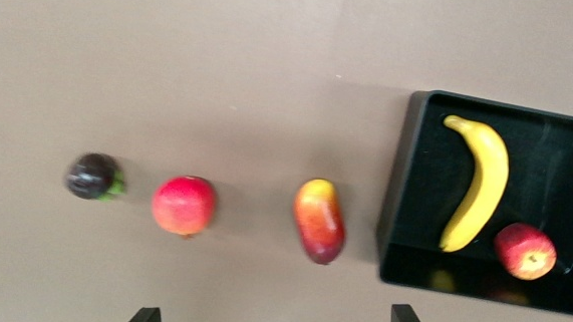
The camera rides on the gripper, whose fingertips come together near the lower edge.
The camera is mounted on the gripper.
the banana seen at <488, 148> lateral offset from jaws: Right by 245 mm.
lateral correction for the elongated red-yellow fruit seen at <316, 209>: Right.
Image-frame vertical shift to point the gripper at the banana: Up.
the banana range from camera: 492 mm.
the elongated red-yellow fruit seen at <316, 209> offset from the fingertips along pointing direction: 349 mm.
